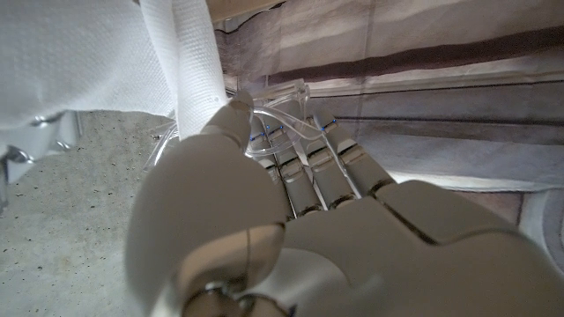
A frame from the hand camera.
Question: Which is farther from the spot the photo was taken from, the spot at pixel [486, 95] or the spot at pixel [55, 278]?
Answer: the spot at pixel [55, 278]

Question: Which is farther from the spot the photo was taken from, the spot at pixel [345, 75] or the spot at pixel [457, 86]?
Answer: the spot at pixel [345, 75]

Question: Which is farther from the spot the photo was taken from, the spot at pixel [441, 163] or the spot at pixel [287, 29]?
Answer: the spot at pixel [287, 29]

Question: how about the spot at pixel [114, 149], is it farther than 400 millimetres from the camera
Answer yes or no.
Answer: yes

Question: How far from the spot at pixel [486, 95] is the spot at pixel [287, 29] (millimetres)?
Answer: 445 millimetres

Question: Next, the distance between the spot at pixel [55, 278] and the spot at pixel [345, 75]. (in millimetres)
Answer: 997 millimetres

